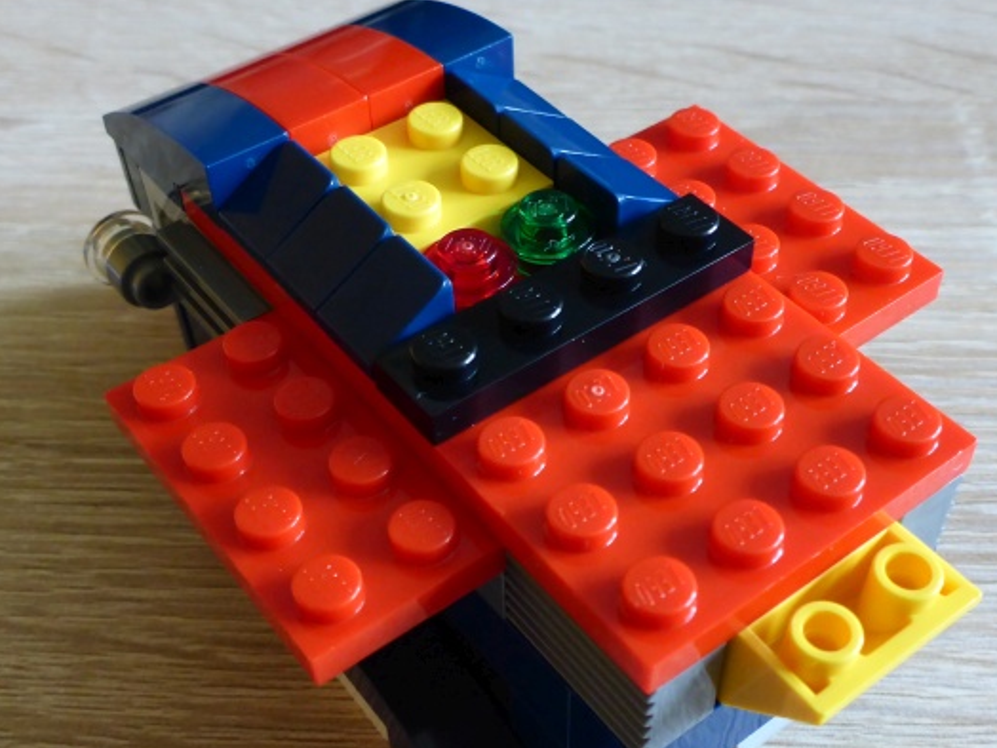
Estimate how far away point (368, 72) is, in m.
0.12
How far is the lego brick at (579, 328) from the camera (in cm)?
9.6
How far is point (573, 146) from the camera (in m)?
0.11
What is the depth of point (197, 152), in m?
0.11
